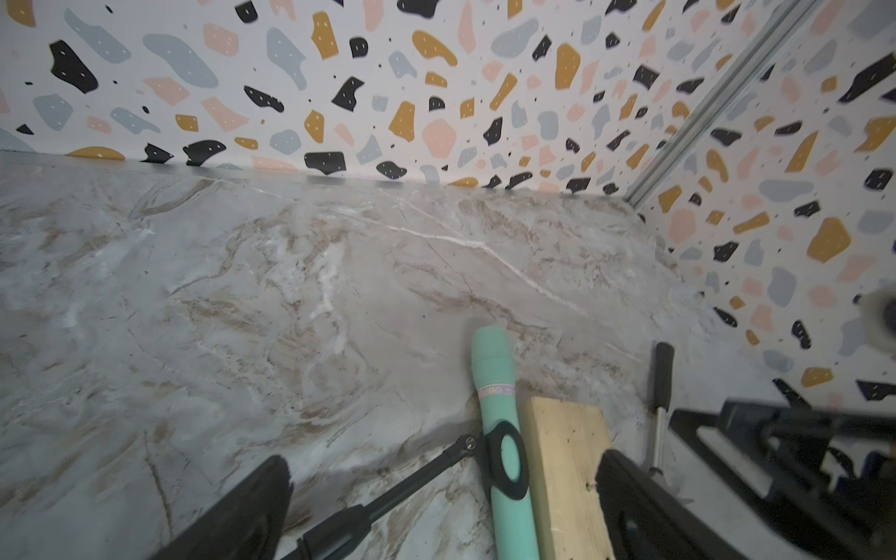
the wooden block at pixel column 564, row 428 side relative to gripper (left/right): right
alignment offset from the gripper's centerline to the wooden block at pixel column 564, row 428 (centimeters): right by 12, down by 16
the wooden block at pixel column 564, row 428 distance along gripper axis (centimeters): 15
